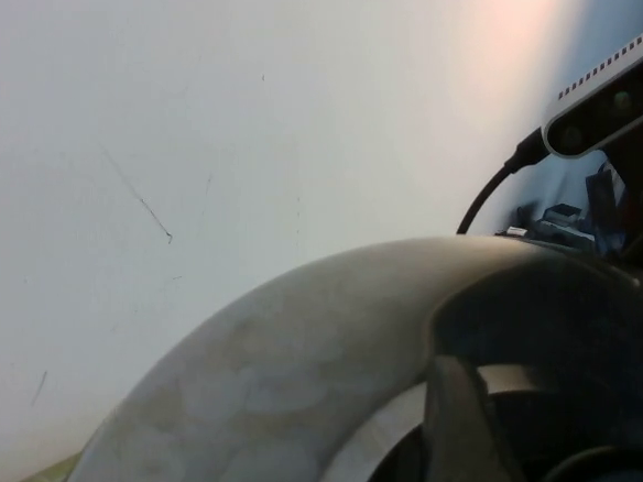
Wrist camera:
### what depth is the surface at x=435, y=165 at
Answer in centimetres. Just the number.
92.9

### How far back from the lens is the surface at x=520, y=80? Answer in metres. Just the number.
1.036

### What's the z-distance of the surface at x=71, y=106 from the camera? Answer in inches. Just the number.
17.1

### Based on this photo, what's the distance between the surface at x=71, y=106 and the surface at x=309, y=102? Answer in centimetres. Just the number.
26.2

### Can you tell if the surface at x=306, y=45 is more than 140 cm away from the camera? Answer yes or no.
no

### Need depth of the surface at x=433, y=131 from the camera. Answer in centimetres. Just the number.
87.7

